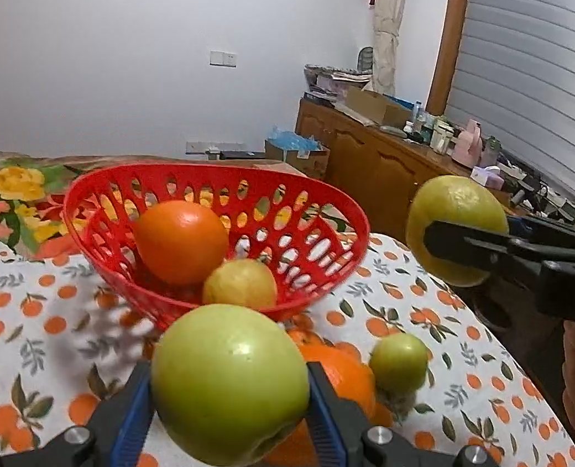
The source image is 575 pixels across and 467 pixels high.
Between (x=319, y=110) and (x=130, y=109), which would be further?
(x=319, y=110)

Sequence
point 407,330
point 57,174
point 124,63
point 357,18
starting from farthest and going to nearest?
point 357,18, point 124,63, point 57,174, point 407,330

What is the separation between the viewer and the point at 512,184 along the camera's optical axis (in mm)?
1320

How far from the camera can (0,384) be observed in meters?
0.166

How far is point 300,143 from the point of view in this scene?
1.995 m

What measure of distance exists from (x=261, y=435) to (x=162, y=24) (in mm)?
2127

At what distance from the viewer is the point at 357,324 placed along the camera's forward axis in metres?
0.329

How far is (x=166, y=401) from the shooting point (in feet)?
0.274

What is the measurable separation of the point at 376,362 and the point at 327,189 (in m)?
0.174

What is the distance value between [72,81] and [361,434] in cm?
213.0

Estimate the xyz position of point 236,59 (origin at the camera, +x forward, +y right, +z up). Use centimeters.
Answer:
(195.1, -27.8, 112.2)

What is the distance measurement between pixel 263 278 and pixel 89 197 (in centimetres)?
17.0

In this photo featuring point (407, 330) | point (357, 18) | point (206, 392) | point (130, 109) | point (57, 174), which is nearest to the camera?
point (206, 392)

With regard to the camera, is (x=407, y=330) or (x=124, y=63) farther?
(x=124, y=63)

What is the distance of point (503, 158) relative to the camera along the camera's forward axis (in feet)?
4.846

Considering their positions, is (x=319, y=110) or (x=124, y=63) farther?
(x=319, y=110)

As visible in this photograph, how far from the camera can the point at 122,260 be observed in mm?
278

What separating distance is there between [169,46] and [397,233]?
5.393 ft

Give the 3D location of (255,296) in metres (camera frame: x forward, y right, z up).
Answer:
(0.255, -0.024, -0.048)

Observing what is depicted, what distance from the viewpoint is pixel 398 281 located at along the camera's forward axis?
419mm

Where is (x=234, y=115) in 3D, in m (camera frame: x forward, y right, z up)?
(2.159, -0.330, 0.798)

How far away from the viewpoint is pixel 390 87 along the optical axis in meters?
2.016

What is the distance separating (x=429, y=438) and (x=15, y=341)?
0.359 metres
